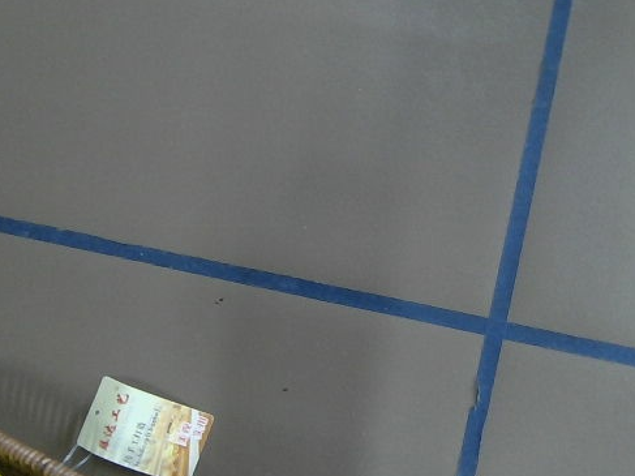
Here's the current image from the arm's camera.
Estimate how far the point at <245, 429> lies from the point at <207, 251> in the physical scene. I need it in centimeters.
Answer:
About 10.7 centimetres.
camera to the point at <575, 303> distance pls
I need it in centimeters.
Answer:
Estimated at 33.2 centimetres.
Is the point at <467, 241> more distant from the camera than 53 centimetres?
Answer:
no
